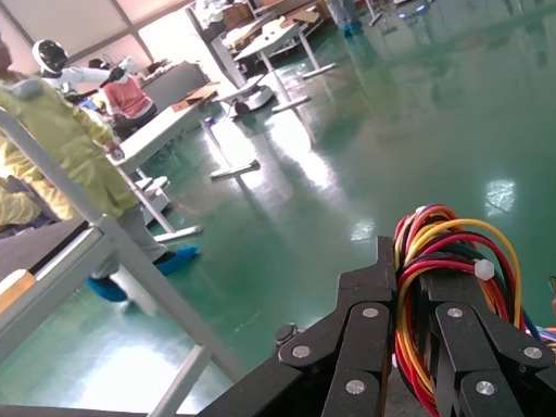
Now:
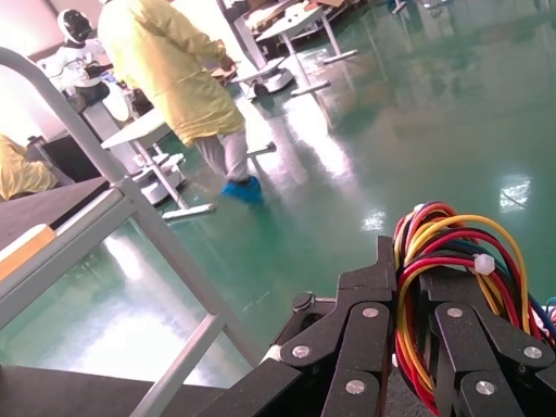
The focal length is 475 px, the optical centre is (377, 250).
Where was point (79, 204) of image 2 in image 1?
[59, 246]
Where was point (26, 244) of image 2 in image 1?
[6, 292]
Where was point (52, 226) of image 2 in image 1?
[32, 271]
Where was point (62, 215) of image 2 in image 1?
[41, 259]
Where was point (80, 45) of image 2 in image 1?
[57, 74]
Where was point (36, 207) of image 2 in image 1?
[14, 251]
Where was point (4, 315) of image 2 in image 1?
out of view
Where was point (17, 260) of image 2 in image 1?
out of view
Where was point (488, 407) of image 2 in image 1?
on the gripper
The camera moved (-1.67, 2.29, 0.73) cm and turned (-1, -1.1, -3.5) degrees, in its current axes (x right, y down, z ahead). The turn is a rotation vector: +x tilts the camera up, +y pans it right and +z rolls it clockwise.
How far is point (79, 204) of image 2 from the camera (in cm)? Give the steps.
In image 1: (59, 246)
Lens distortion: small
Corrected for the turn = (59, 246) rotated by (1, 1.1, 3.5) degrees = (73, 219)
Disparity in y = 219 − 204 = 15 px
Pixels from centre = 219 − 250 = -31 px
Depth = (focal length × move down − pixels from centre × move ahead) ÷ disparity = (475 × 2.29 − (-31) × 0.73) ÷ 15 = (1087.75 − (-22.63)) ÷ 15 = 1110.38 ÷ 15 = 74.0 cm
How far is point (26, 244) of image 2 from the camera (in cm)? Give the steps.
In image 1: (6, 292)
Lens distortion: too large to triangulate
Depth by eye ≈ 65.3 cm
